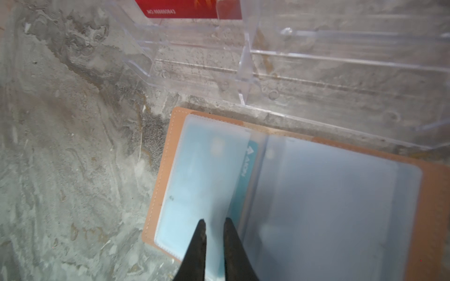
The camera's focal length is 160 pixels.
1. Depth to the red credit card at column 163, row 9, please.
Approximately 11.5 centimeters
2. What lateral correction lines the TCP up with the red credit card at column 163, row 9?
Left 4.0 centimeters
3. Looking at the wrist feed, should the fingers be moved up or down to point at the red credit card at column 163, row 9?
Up
